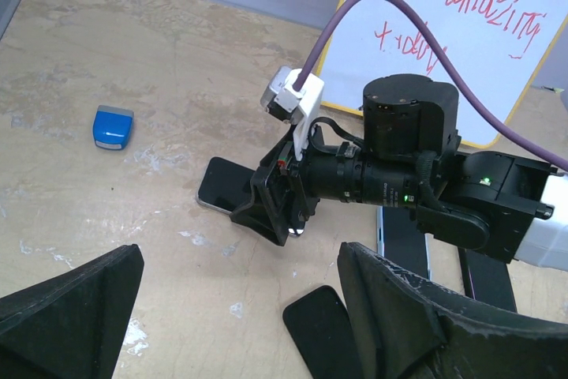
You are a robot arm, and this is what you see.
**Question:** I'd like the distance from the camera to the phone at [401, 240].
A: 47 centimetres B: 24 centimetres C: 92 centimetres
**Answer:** A: 47 centimetres

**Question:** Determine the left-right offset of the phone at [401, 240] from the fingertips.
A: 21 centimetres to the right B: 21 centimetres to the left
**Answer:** A: 21 centimetres to the right

